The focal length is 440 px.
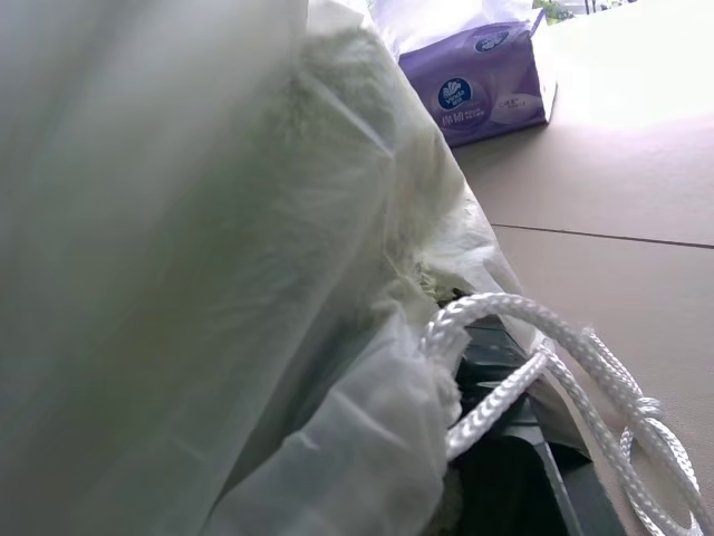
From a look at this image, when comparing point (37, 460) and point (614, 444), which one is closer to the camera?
point (37, 460)

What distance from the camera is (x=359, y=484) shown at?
0.068 metres

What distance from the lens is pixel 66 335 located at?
8.0 centimetres

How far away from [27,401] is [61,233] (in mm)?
29

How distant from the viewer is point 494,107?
0.372 meters

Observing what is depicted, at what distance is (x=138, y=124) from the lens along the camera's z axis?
9.2 centimetres

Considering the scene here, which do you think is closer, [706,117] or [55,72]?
[55,72]

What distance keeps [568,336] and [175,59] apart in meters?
0.098

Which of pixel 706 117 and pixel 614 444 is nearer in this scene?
pixel 614 444

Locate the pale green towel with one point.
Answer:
(335,99)

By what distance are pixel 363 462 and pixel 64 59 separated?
3.65 inches

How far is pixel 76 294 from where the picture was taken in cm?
8.0

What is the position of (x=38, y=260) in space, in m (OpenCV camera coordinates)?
(-0.055, -0.001, 0.077)

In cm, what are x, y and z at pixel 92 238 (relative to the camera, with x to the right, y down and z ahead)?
(-4.8, -0.5, 8.2)

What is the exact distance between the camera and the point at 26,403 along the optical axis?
0.241 feet

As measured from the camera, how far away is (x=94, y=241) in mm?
82

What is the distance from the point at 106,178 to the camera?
8.6 centimetres

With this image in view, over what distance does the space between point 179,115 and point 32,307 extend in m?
0.047
